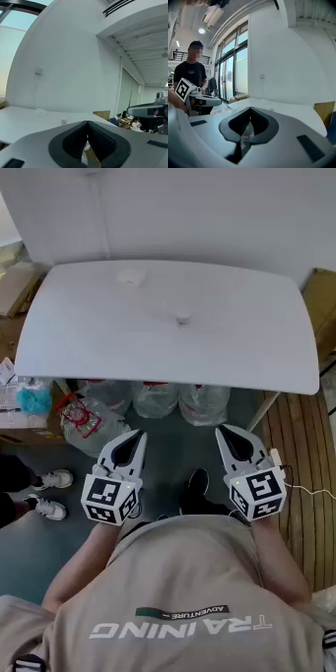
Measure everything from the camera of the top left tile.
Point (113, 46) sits 1.64 metres from the camera.
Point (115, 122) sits 1.44 metres from the camera.
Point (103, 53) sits 1.48 metres from the camera.
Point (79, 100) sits 1.11 metres from the camera.
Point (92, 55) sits 1.29 metres from the camera.
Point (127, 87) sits 2.66 metres from the camera.
